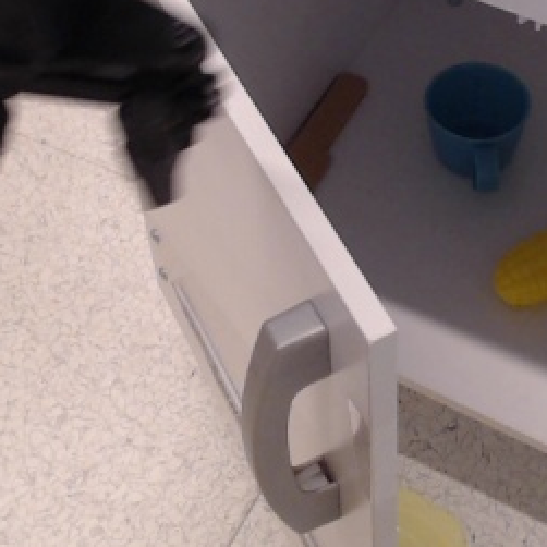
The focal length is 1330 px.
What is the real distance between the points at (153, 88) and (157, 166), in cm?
3.3
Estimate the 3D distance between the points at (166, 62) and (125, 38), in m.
0.014
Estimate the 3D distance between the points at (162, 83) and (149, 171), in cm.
3.8
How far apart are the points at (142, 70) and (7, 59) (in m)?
0.035
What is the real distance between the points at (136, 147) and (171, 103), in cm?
2.1
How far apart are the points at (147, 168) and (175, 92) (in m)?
0.032
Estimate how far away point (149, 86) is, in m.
0.353
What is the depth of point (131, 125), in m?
0.359
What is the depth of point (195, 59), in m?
0.350
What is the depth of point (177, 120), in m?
0.363
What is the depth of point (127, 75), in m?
0.360
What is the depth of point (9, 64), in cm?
34.7
